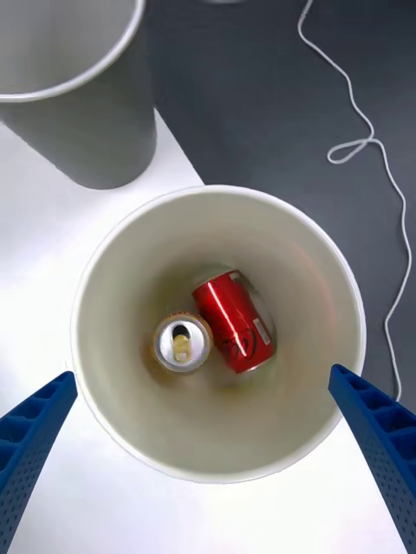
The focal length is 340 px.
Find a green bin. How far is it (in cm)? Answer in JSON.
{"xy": [112, 285], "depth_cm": 28.5}
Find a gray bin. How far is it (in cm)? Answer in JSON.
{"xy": [77, 112], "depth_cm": 31.6}
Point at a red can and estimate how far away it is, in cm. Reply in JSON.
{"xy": [232, 322], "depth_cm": 40.3}
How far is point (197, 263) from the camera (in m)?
0.41
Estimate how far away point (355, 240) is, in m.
1.25
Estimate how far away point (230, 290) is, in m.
0.41
